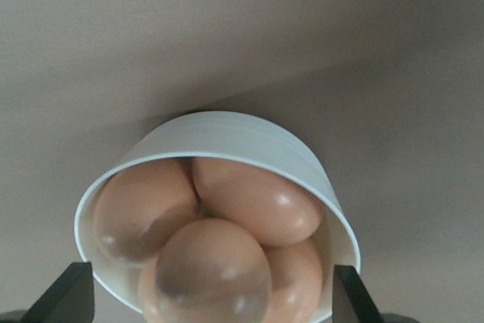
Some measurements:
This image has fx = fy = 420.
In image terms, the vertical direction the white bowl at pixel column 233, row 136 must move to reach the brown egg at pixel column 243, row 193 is down.
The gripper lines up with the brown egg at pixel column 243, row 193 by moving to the right.
